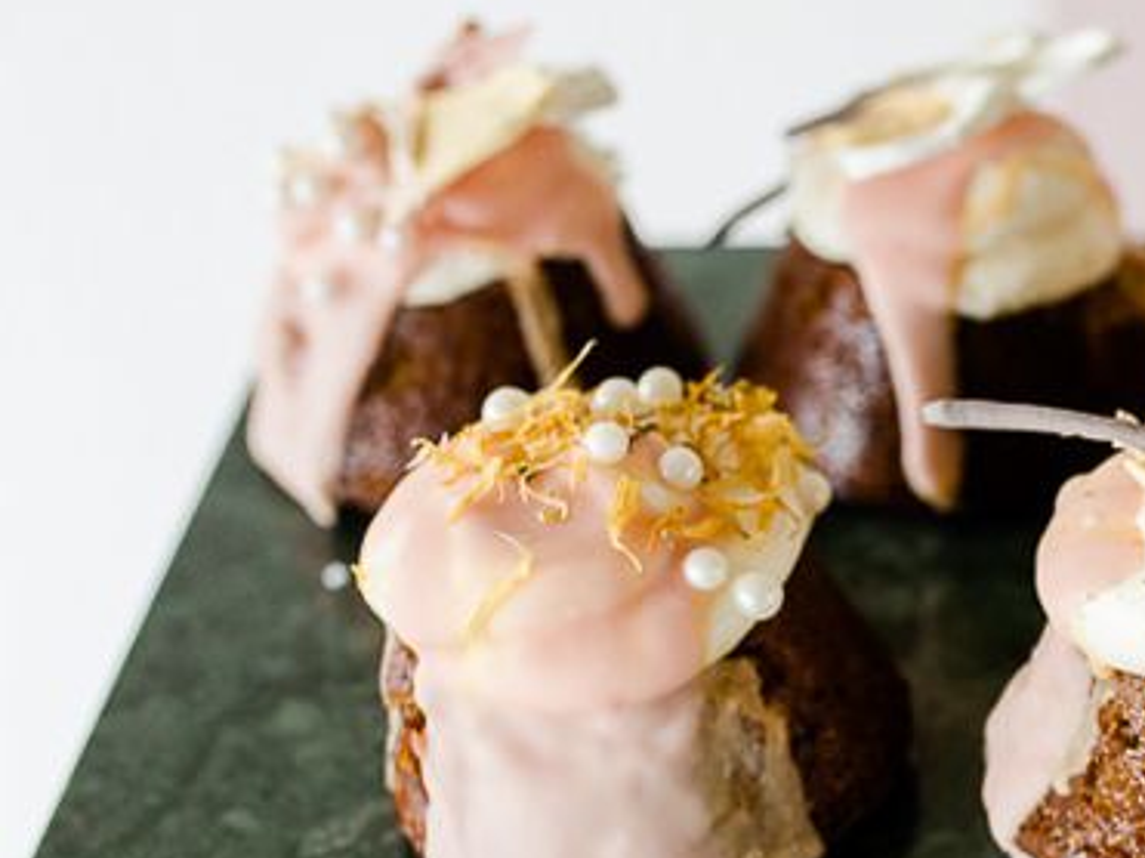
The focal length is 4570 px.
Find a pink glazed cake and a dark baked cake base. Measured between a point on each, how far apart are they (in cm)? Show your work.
Pink glazed cake: pixel (624, 658), depth ≈ 54.1 cm
Dark baked cake base: pixel (791, 677), depth ≈ 56.3 cm
Offset in the image plane ≈ 1.8 cm
Depth offset = 56.3 - 54.1 = 2.2 cm
Straight-line distance = √(offset in the image plane² + depth offset²) = √(1.8² + 2.2²) = 2.8 cm
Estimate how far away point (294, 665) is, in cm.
61.3
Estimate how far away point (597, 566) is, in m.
0.54
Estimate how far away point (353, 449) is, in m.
0.63
